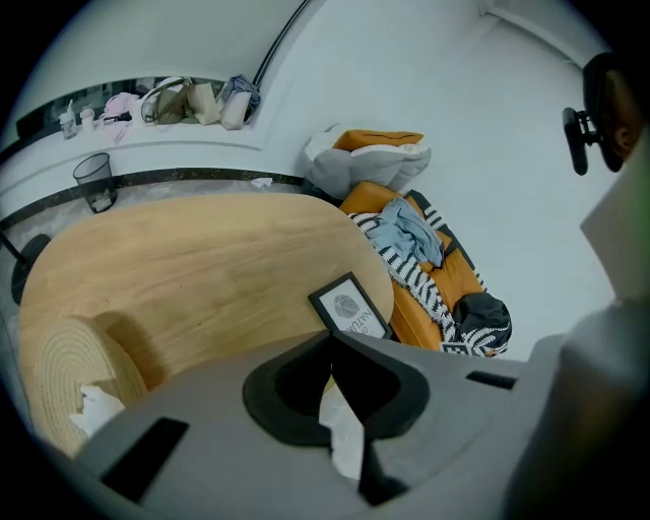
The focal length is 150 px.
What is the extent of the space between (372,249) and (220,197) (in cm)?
50.2

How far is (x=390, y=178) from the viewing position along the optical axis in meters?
0.76

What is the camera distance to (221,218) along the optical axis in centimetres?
30.1

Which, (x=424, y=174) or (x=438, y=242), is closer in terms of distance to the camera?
(x=438, y=242)

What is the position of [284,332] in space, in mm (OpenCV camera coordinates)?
(-72, 129, 252)

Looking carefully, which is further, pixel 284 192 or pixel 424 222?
pixel 284 192

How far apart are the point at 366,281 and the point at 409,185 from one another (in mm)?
1078

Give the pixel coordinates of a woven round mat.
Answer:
(62, 366)

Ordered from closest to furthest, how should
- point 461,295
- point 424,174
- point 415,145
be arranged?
point 415,145 → point 461,295 → point 424,174

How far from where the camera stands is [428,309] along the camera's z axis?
687 mm

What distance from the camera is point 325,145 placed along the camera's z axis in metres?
0.85

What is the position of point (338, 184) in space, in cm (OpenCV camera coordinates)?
(7.2, -42.6, 81.3)

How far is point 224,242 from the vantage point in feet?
0.92

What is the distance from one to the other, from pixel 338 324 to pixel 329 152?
0.81m

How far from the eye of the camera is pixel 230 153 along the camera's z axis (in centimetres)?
78.2

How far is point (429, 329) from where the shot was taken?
644 mm

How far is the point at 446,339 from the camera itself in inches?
24.92

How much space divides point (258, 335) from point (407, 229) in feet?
2.90
